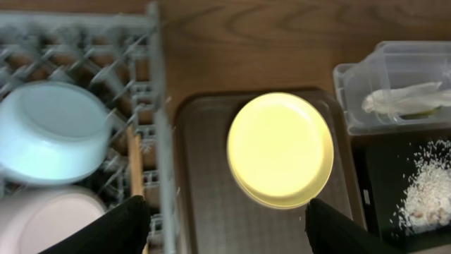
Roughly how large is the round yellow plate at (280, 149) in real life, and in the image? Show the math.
True size ≈ 19.1 cm
Edge pixels: (280, 92), (280, 209)
Size in the image = 209 - 92 = 117 px
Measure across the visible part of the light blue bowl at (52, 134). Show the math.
True size ≈ 11.2 cm
Edge pixels: (56, 82), (56, 184)
Size in the image = 184 - 82 = 102 px
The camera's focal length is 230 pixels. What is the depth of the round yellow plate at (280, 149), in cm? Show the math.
Distance = focal length * true size / size in the image = 230 * 19.1 / 117 = 37.5 cm
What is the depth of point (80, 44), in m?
0.333
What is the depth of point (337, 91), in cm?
43.5
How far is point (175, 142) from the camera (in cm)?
35.3
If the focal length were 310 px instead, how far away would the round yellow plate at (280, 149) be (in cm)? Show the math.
Distance = focal length * true size / size in the image = 310 * 19.1 / 117 = 50.6 cm
